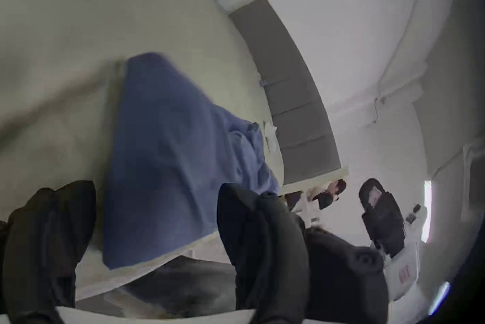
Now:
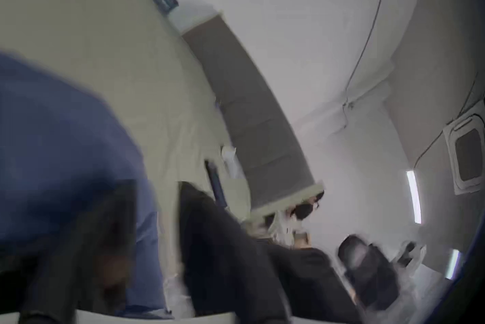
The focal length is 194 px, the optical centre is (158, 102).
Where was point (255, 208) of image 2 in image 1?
[287, 184]
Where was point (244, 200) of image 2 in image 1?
[279, 175]
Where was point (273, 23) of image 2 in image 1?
[315, 8]
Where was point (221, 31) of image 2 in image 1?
[266, 13]
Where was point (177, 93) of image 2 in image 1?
[234, 73]
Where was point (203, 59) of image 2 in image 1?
[249, 39]
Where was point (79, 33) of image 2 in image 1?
[173, 21]
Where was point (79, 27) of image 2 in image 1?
[171, 16]
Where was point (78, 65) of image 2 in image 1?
[180, 51]
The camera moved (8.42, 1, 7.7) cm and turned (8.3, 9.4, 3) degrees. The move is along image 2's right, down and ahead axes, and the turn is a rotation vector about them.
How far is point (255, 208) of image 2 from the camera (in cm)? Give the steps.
Same point in image 1: (287, 184)
Lens distortion: too large to triangulate
Depth ≈ 64.1 cm
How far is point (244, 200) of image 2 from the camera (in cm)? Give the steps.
Same point in image 1: (279, 175)
Lens distortion: too large to triangulate
Depth ≈ 61.5 cm
